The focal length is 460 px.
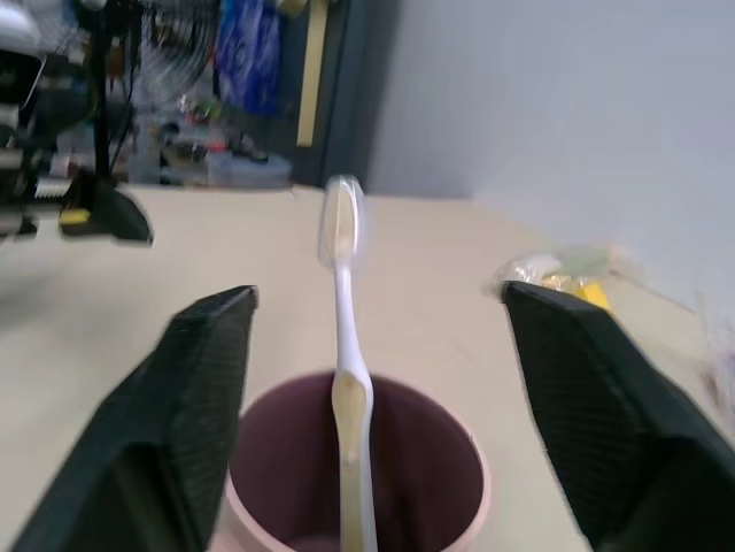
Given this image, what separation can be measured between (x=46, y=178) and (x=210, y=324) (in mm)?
229

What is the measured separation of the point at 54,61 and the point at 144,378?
0.241 m

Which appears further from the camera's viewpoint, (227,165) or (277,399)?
(227,165)

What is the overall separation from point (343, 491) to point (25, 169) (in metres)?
0.228

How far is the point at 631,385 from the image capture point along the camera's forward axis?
0.061 meters

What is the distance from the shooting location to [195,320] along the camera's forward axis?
7.5 cm

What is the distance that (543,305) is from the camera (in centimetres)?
8.1

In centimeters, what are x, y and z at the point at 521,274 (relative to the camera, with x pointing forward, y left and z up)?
(49.9, -17.7, 0.2)

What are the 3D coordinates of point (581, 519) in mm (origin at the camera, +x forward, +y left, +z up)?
(70, -35, -38)

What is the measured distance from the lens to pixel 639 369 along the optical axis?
0.063 metres

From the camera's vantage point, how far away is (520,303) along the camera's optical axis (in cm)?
9.1

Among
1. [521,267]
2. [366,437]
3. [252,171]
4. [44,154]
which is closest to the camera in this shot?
[366,437]

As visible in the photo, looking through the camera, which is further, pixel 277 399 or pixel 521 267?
pixel 521 267

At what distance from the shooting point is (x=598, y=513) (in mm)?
66

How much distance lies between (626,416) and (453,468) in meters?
0.123

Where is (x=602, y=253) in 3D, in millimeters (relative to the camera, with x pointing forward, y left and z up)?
(713, -382, 35)

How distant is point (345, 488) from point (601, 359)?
0.347ft

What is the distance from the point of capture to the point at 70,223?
0.254m

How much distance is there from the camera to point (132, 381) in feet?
0.211

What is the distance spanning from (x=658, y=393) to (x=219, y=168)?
1.047 metres

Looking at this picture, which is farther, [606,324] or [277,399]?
[277,399]

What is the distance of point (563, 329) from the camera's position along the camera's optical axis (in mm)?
74

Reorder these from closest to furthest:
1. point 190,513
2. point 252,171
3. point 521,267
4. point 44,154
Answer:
point 190,513 → point 44,154 → point 521,267 → point 252,171
